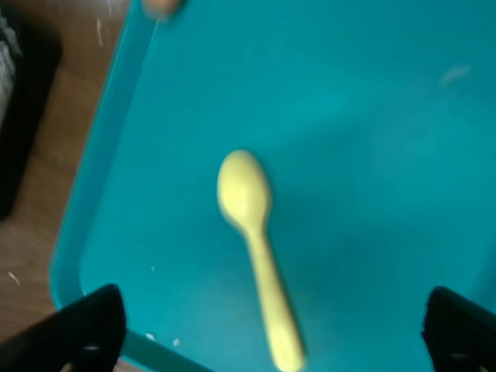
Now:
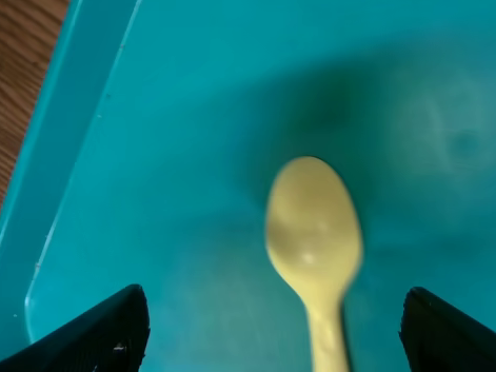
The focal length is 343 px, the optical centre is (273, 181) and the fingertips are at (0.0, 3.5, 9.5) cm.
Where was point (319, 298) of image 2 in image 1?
[251, 218]
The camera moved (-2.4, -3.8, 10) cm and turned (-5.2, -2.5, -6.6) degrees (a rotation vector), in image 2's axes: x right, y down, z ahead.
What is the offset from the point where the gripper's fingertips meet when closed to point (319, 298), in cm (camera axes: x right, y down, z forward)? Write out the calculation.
Match in image 1: (251, 218)
Lens distortion: small
With the camera's turn undone = (251, 218) rotated by (5.2, 2.5, 6.6) degrees = (264, 185)
Shift in y = 185 - 298 = -113 px
Pixels from centre = 185 - 181 = 4 px
Depth = (focal length * move down - pixels from centre * move ahead) / shift = (343 * (-3.8) - 4 * 10) / (-113) = (-1303.4 - 40) / (-113) = -1343.4 / (-113) = 11.9 cm
Right of the camera = (x - centre x) * depth / focal length = (319 - 273) * 11.9 / 343 = 1.6 cm
Down from the camera = (y - centre y) * depth / focal length = (298 - 181) * 11.9 / 343 = 4.1 cm
Offset = (right, down, depth) - fingertips = (1.6, 4.1, 11.9) - (0.0, 3.5, 9.5) = (1.6, 0.6, 2.4) cm
If I closed now, would that point be between the fingertips? no
